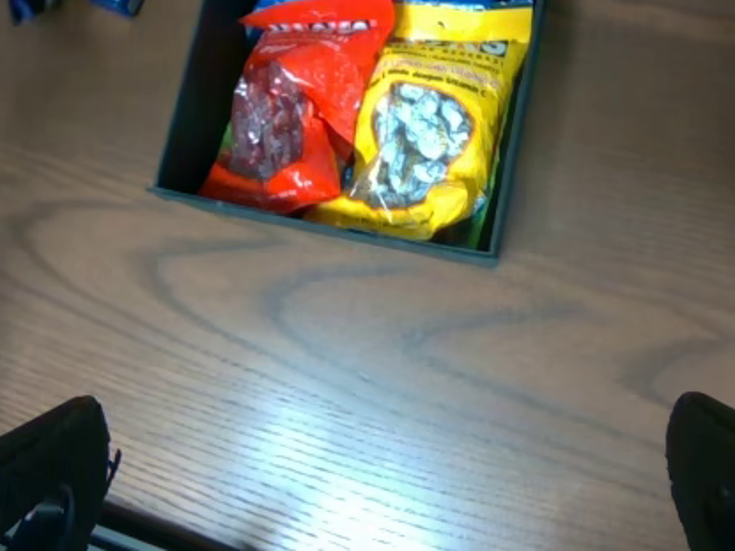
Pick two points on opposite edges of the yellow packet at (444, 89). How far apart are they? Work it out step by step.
Real span ≈ 14.2 cm
Edge pixels: (383, 231), (479, 11)
Span in the image = √((479 − 383)² + (231 − 11)²) = 240 px
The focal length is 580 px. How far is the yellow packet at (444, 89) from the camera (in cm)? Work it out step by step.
Depth = focal length × real span / span in the image = 580 × 14.2 / 240 = 34.3 cm
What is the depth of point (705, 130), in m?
0.353
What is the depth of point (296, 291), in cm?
38.6
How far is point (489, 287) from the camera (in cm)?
36.5
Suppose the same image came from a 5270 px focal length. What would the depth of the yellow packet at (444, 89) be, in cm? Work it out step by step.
Depth = focal length × real span / span in the image = 5270 × 14.2 / 240 = 311.8 cm
